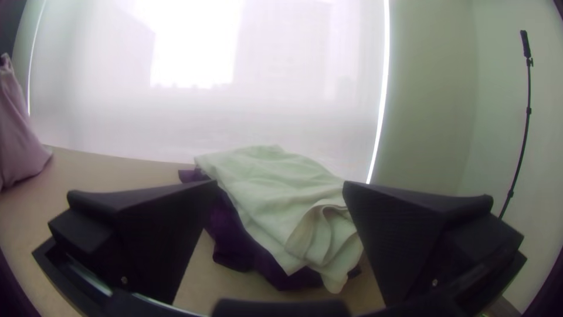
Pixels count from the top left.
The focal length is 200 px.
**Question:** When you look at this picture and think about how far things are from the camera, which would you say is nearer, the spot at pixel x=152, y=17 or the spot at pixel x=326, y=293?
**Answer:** The spot at pixel x=326, y=293

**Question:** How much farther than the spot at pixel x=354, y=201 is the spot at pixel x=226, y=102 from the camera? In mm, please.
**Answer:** 540 mm

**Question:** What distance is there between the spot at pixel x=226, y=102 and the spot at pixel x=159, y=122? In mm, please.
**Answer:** 248 mm

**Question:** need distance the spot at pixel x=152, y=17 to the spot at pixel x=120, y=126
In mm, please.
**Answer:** 409 mm

